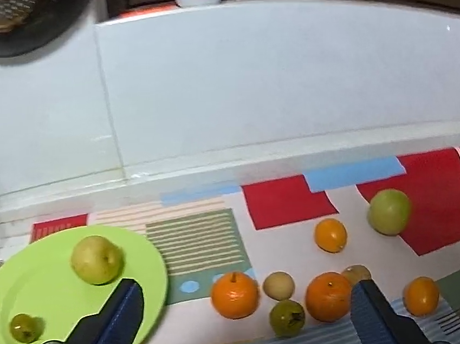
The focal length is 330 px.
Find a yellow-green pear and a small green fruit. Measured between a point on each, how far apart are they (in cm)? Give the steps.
Yellow-green pear: at (96, 259), depth ≈ 28.9 cm
Small green fruit: at (287, 318), depth ≈ 24.3 cm
Gap across the image ≈ 17.7 cm
Depth gap = 28.9 - 24.3 = 4.6 cm
Total distance = √(gap across the image² + depth gap²) = √(17.7² + 4.6²) = 18.3 cm
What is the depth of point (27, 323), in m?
0.24
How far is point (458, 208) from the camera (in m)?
0.38
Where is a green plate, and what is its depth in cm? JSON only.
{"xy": [34, 294], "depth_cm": 29.1}
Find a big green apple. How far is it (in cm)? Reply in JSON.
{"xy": [388, 211], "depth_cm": 33.3}
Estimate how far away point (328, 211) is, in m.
0.40
